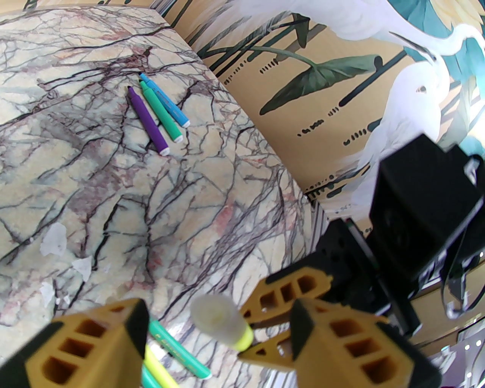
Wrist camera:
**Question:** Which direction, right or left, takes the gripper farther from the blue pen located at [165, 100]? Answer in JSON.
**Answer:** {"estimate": "right"}

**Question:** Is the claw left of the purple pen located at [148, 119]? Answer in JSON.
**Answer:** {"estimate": false}

